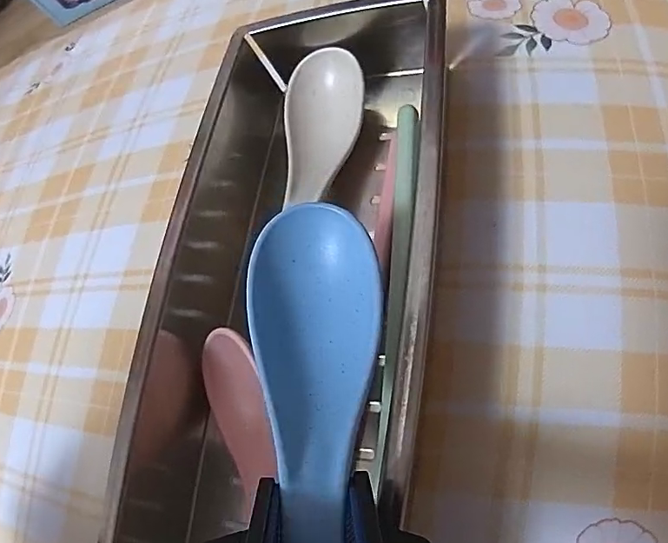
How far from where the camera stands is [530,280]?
174 millimetres

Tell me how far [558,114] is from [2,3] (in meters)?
0.876

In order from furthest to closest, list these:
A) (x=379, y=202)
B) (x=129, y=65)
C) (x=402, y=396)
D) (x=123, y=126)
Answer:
1. (x=129, y=65)
2. (x=123, y=126)
3. (x=379, y=202)
4. (x=402, y=396)

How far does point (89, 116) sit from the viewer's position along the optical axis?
0.325 meters

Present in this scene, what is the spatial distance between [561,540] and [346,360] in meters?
0.086

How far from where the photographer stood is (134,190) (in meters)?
0.269

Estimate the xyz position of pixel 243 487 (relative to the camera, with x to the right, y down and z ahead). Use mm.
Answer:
(-31, 74, 174)

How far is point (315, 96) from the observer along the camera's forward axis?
0.731 ft

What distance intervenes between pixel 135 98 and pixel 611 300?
0.941 ft

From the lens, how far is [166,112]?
0.952ft

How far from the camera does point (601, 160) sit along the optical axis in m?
0.184

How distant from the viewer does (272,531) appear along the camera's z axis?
0.303 feet

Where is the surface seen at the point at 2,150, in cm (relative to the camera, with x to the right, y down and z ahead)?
(-26.2, -10.9, 36.8)

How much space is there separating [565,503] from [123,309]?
19.9 cm

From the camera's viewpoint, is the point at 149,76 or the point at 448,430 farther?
the point at 149,76

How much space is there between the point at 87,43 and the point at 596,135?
388 mm

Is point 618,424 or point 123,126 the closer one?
point 618,424

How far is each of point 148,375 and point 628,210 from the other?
176 mm

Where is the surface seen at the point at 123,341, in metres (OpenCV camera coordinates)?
(-0.094, 0.029, 0.226)

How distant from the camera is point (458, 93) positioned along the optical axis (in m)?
0.220

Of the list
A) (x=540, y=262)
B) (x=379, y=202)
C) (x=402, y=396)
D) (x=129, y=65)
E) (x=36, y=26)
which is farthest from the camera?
(x=36, y=26)

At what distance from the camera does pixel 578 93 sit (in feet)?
0.658
